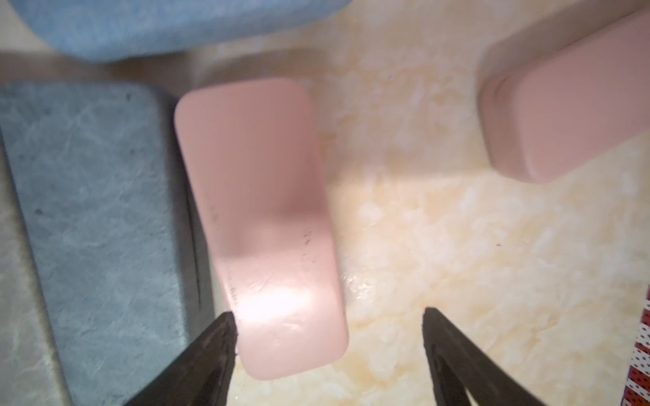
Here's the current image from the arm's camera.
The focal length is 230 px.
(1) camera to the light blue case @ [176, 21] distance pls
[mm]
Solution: Its depth is about 102 millimeters.
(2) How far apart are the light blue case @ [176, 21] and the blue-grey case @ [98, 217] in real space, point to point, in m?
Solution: I get 0.094 meters.
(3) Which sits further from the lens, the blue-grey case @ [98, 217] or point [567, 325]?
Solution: Point [567, 325] is more distant.
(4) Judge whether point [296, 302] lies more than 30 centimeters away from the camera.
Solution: no
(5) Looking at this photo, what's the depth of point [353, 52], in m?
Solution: Depth: 0.145 meters.
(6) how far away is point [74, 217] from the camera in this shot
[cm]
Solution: Point [74, 217] sits about 10.8 centimeters away.
